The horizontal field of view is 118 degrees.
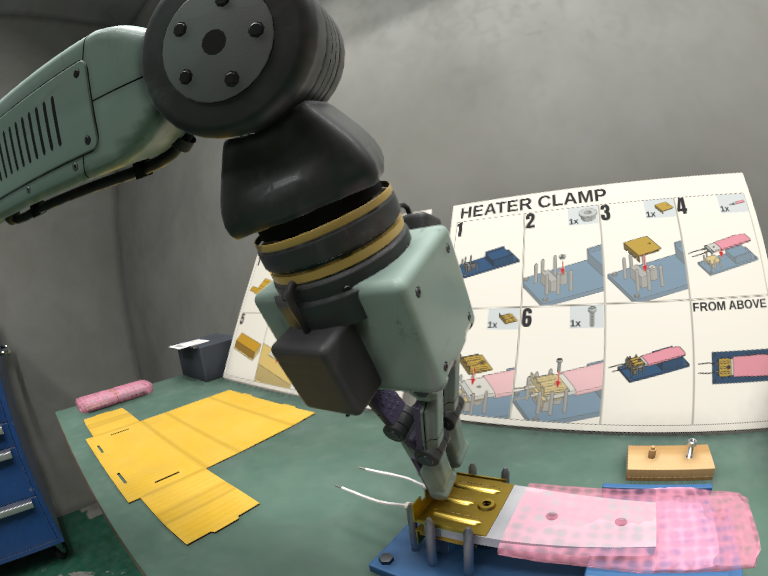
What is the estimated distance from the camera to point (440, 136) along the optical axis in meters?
0.581

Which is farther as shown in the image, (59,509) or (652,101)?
(59,509)

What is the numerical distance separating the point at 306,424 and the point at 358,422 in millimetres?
69

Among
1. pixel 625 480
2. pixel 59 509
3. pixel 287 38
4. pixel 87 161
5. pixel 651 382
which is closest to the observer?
pixel 287 38

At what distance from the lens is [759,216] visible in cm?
31.9

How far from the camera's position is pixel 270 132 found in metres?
0.115

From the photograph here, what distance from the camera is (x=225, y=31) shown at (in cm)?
9.1

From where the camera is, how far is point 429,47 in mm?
562

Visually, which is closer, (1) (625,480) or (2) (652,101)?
(1) (625,480)

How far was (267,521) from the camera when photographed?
25.8 cm

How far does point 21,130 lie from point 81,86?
0.052m

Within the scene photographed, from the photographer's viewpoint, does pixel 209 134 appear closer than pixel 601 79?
Yes

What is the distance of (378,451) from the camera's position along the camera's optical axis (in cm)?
37.1

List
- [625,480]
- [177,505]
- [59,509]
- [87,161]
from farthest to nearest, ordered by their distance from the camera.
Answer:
1. [59,509]
2. [177,505]
3. [625,480]
4. [87,161]

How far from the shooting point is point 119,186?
152.0 centimetres

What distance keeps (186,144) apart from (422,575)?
0.271m

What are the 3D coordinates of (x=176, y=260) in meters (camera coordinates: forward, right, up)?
(1.166, -0.724, 0.096)

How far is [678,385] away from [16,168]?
53.4 centimetres

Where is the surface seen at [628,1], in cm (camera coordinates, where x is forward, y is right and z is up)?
(36.1, 37.1, 43.5)

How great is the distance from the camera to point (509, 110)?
1.672 ft

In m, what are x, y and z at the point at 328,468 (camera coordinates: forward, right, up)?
(0.343, -0.056, -0.181)

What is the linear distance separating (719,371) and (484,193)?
0.415m

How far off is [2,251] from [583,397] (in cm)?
207.6
